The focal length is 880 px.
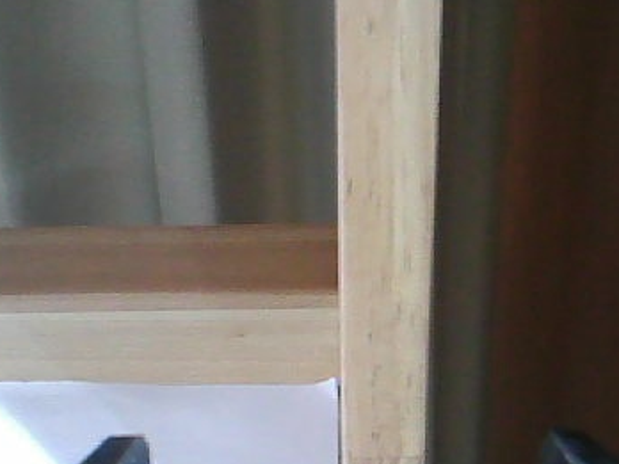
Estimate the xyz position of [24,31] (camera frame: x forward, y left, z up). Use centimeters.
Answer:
(55.7, 17.5, 12.3)

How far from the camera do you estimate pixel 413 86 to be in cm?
11.6

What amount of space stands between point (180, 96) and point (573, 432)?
469 millimetres

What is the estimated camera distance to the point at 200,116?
1.841 ft

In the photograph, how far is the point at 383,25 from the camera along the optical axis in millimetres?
114

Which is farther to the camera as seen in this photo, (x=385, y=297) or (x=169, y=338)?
(x=169, y=338)

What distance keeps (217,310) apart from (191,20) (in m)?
0.243

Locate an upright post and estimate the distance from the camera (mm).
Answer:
[388,326], 127 mm

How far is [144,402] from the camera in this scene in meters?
0.324

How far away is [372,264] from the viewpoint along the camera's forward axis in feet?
0.406

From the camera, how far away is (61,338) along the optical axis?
36.6 centimetres

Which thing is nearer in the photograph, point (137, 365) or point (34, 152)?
point (137, 365)

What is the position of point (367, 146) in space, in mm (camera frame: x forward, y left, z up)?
(119, -8, 11)

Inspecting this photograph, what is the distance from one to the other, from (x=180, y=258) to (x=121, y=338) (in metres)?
0.082

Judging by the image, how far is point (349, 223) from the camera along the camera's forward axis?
0.399 feet

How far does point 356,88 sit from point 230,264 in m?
0.314

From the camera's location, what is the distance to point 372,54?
0.115 m

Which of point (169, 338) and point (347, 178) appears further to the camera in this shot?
point (169, 338)
